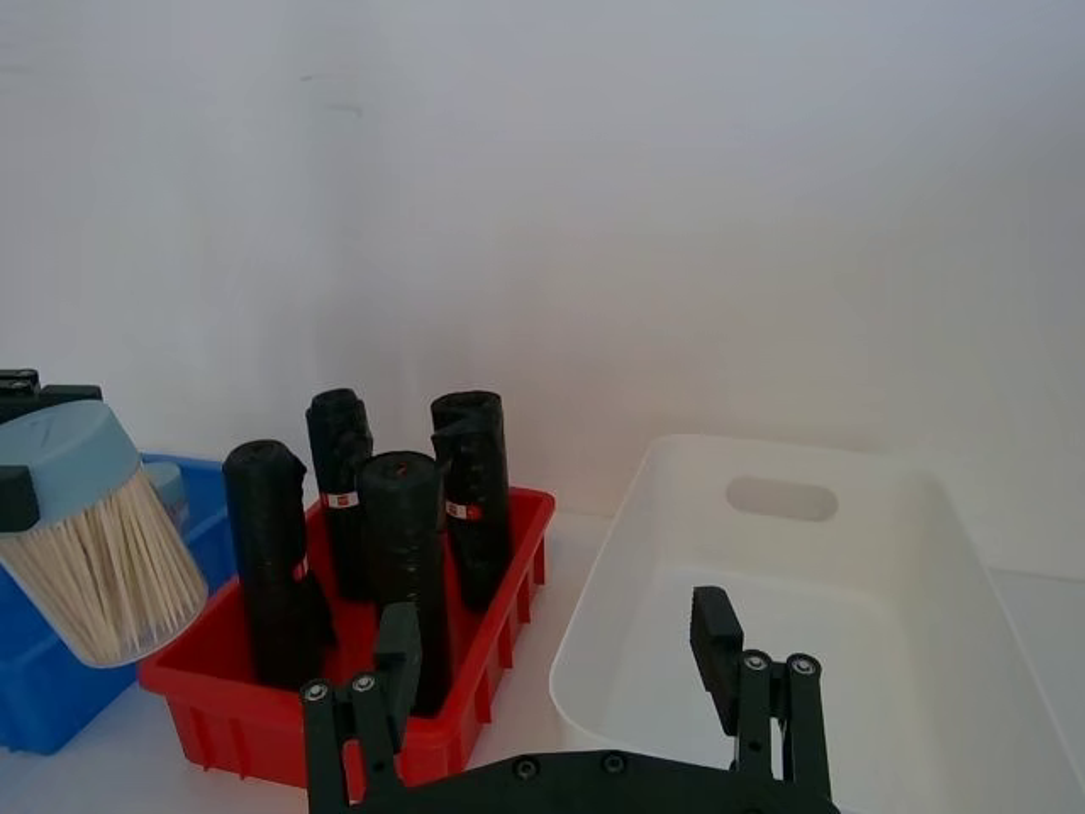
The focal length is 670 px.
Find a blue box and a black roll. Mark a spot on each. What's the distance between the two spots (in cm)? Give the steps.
Blue box: at (51, 694), depth ≈ 36.9 cm
Black roll: at (400, 482), depth ≈ 34.2 cm
Gap across the image ≈ 23.5 cm
Depth gap = 36.9 − 34.2 = 2.7 cm
Straight-line distance = √(gap across the image² + depth gap²) = √(23.5² + 2.7²) = 23.7 cm
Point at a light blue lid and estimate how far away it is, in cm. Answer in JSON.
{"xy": [80, 457], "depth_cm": 20.1}
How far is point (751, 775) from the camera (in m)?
0.116
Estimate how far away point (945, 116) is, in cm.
42.4
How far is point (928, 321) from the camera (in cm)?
47.2
